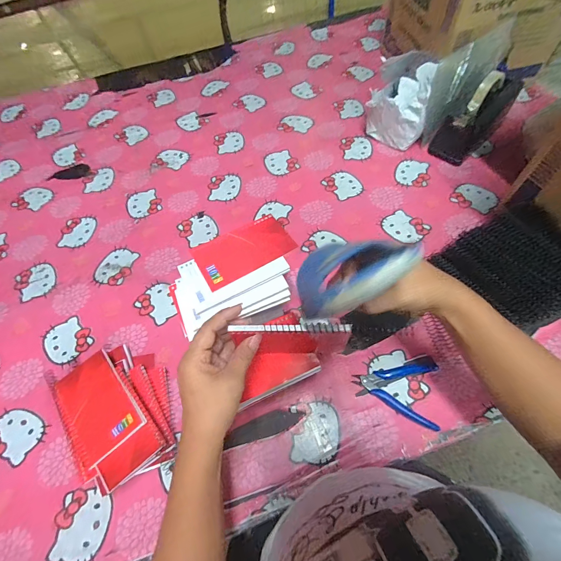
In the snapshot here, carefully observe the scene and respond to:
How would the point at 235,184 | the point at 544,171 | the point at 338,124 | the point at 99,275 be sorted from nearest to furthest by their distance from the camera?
the point at 544,171 → the point at 99,275 → the point at 235,184 → the point at 338,124

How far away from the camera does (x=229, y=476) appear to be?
1.334 ft

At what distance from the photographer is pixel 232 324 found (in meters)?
0.336

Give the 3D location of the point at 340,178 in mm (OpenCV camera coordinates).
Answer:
(130, -221, 670)

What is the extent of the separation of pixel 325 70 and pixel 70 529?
3.677ft

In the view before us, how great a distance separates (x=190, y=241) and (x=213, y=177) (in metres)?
0.179

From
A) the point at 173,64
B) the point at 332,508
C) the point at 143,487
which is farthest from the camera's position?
the point at 173,64

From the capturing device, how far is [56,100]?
35.67 inches

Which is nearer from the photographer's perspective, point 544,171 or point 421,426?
point 421,426

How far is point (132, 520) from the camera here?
39.0 centimetres

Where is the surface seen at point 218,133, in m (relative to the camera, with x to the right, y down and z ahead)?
(-0.154, -0.367, 0.769)

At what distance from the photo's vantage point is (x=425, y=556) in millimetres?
171

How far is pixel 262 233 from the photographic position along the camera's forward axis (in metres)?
0.435

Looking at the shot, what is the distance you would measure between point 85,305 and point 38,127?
24.24 inches

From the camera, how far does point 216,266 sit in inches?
16.23

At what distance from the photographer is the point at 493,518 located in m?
0.176

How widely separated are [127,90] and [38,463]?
0.944 metres

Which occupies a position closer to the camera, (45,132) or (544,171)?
(544,171)

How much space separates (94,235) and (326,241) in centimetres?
47.5

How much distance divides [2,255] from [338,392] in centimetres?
70.5

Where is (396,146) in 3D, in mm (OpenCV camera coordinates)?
(262, -303, 694)

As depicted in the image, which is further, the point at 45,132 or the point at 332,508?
the point at 45,132

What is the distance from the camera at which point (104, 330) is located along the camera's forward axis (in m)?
0.528
